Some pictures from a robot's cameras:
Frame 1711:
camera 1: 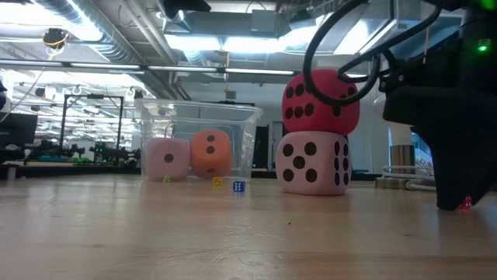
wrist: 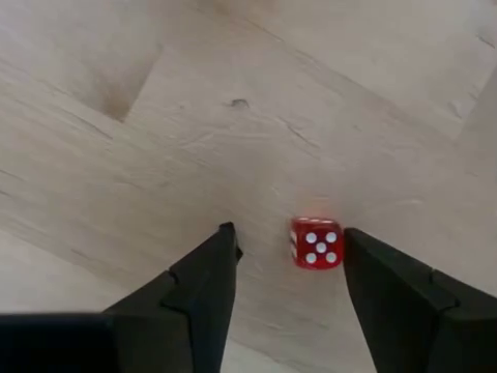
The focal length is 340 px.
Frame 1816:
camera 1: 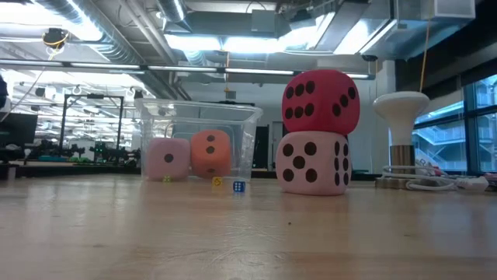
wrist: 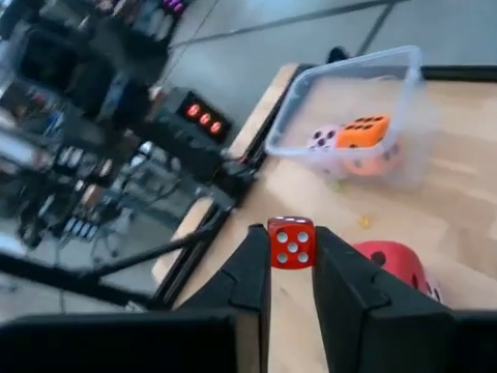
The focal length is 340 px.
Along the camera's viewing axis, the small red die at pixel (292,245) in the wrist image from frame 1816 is 101 mm out.
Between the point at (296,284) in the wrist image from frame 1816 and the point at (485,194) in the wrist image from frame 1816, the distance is 333 mm.
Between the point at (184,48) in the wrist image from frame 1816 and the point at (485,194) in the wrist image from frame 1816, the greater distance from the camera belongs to the point at (184,48) in the wrist image from frame 1816.
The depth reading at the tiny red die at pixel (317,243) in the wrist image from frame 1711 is 101 mm.
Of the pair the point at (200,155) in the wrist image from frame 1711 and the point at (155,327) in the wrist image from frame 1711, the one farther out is the point at (200,155) in the wrist image from frame 1711.
